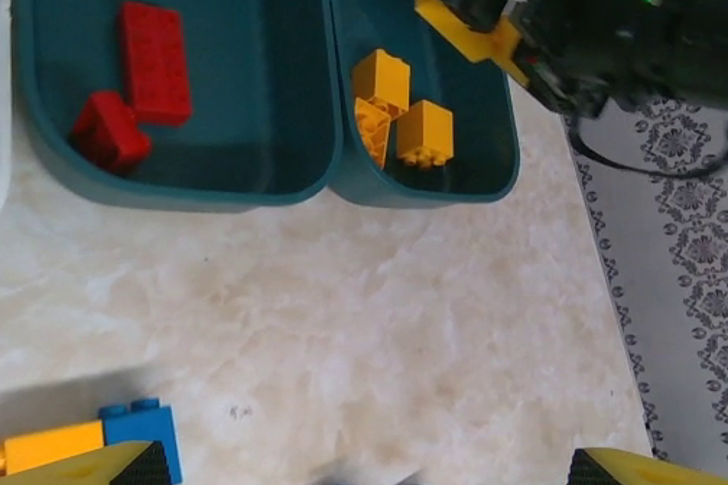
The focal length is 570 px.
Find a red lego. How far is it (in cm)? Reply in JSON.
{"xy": [150, 29], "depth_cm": 31.7}
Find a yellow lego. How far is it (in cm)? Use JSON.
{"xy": [426, 127], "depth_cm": 42.9}
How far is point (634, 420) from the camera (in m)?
0.591
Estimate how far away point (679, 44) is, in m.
0.225
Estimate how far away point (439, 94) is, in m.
0.485
